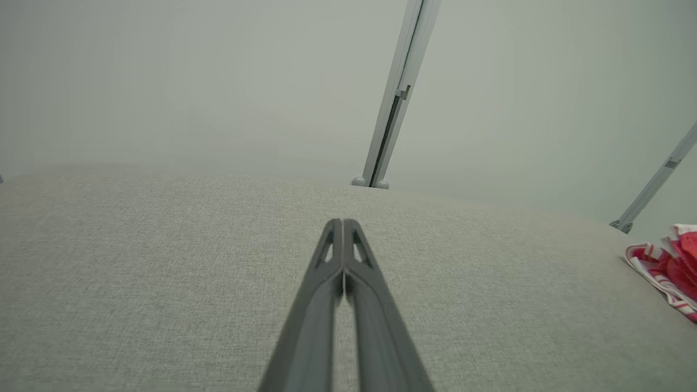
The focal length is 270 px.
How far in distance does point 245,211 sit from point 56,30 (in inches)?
24.84

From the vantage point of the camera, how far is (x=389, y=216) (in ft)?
1.16

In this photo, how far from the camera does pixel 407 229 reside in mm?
333

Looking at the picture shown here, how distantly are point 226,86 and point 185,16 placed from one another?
147mm

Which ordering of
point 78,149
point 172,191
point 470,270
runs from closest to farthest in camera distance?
point 470,270 → point 172,191 → point 78,149

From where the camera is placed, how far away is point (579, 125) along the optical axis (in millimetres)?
765

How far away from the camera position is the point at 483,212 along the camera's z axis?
442 millimetres

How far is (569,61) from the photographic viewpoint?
26.11 inches

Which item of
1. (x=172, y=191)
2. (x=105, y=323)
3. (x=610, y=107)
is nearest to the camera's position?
(x=105, y=323)

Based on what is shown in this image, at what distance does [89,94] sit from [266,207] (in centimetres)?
60.3

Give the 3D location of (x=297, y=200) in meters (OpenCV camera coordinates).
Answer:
(-0.066, -0.011, 0.352)

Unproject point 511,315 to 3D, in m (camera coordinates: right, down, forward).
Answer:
(0.149, 0.098, 0.241)

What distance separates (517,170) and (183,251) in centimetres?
91.4

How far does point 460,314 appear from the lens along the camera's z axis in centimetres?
22.9

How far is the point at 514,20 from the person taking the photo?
60.0 cm

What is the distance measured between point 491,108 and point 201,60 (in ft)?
2.37

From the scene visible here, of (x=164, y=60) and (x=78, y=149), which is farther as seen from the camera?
(x=78, y=149)

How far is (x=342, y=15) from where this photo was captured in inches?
22.01

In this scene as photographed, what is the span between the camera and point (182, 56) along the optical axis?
1.837ft

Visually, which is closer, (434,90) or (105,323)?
(105,323)

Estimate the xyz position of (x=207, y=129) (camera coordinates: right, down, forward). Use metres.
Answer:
(-0.345, -0.195, 0.652)

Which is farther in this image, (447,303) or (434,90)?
(434,90)

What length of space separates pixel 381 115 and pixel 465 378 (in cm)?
62.3
